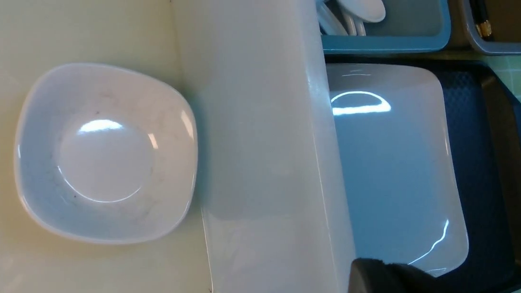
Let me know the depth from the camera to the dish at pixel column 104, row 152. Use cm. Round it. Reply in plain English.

The dish at pixel column 104, row 152 is at a depth of 33 cm.

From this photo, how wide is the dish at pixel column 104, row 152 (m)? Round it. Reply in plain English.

The span of the dish at pixel column 104, row 152 from edge to edge is 0.13 m.

